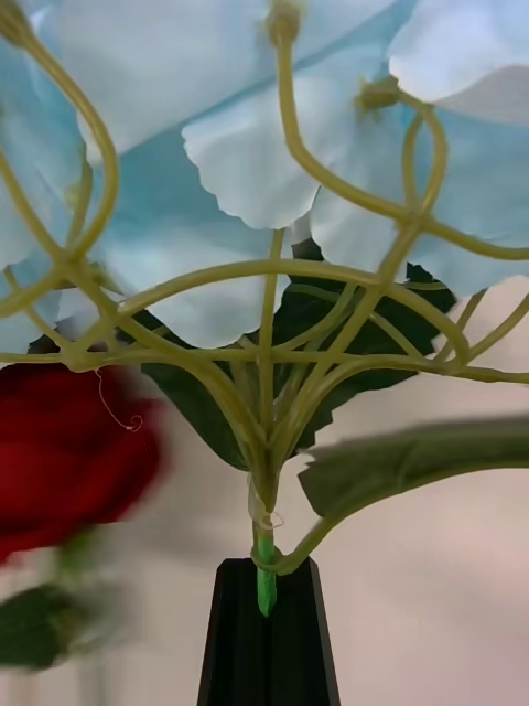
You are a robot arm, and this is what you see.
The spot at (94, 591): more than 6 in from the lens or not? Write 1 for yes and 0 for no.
1
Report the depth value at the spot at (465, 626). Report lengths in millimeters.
about 159 mm
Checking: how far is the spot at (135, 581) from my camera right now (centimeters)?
about 21.2 cm
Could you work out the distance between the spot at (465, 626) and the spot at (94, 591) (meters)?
about 0.175 m
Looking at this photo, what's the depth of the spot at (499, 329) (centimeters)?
about 14.8 cm
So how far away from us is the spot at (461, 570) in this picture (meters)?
about 0.159 m
